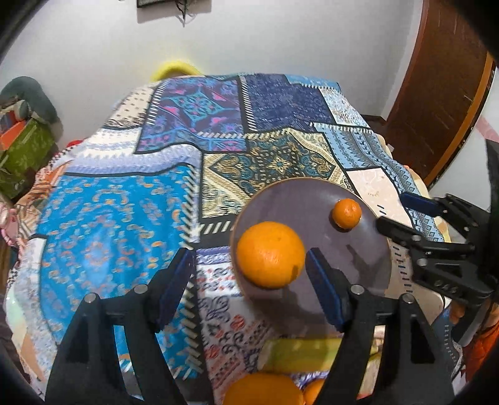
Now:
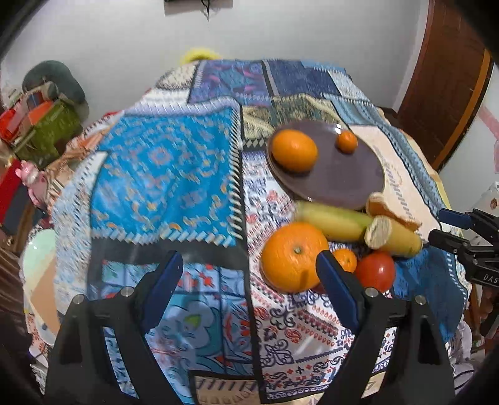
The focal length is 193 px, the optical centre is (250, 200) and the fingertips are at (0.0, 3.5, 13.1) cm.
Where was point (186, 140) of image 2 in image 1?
[125, 226]
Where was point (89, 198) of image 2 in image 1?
[39, 302]
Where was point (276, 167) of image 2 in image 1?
[242, 279]
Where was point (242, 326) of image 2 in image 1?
out of view
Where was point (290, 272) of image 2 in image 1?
out of view
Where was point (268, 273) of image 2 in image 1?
out of view
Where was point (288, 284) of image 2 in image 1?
out of view
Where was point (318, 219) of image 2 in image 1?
[293, 367]
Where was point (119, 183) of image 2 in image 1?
[60, 290]
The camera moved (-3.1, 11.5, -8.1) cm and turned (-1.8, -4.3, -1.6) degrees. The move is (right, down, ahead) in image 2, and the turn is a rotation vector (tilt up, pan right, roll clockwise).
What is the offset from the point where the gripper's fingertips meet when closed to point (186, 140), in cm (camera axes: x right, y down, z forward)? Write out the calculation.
Match in image 1: (125, 226)
Lens distortion: too large to triangulate
Depth by eye ≈ 27.8 cm
Right of the camera ≈ -9.9 cm
Down from the camera ≈ -9.5 cm
Offset = (right, down, depth) − fingertips = (-9.9, -9.5, 27.8) − (0.0, 3.5, 13.1) = (-9.9, -13.0, 14.7) cm
Would closing now pinch that exact spot? no
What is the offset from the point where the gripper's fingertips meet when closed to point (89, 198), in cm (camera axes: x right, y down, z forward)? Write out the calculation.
Match in image 1: (39, 302)
Lens distortion: too large to triangulate
Depth by eye ≈ 19.3 cm
Right of the camera ≈ -21.7 cm
Down from the camera ≈ -0.3 cm
Offset = (right, down, depth) − fingertips = (-21.7, -0.3, 19.3) − (0.0, 3.5, 13.1) = (-21.7, -3.8, 6.2) cm
Would closing now pinch that exact spot? no
